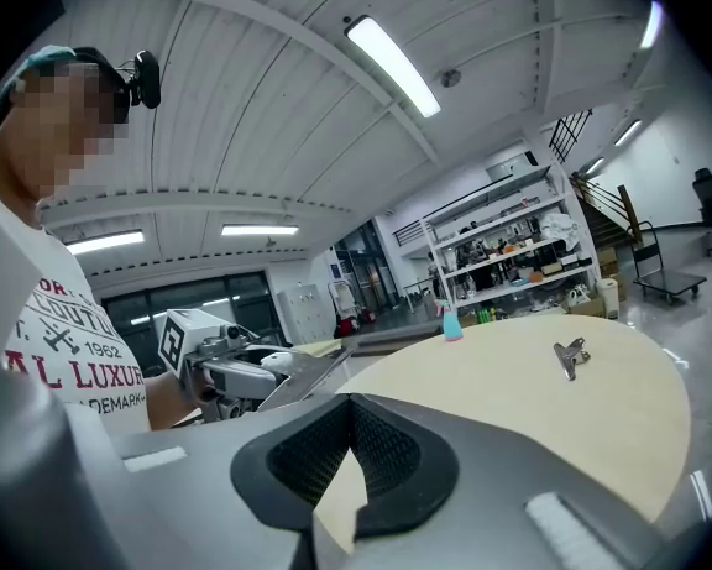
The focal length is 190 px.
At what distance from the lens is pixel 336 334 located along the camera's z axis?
4410 mm

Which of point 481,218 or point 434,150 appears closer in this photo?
point 434,150

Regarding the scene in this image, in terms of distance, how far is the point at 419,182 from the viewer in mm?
2797

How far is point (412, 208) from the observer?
5.41m

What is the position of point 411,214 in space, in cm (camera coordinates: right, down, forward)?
(166.3, -214.0, 539.7)

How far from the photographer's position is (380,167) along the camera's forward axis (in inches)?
100.70

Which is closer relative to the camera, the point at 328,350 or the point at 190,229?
the point at 328,350

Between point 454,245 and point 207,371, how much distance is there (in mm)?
2778

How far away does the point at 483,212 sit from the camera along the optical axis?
4.49 m

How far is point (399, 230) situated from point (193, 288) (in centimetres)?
542.7

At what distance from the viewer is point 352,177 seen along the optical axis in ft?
8.59

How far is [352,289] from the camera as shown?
470.7cm

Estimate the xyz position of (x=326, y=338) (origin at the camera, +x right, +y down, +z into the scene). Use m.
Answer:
(-0.665, 1.219, 4.140)

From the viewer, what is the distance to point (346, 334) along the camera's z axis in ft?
14.70

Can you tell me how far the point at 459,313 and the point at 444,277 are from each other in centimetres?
59.0

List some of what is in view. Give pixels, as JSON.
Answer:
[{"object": "small clip", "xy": [569, 354]}]

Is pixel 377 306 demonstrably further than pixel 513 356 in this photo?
Yes

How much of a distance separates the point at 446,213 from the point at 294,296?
3.19m
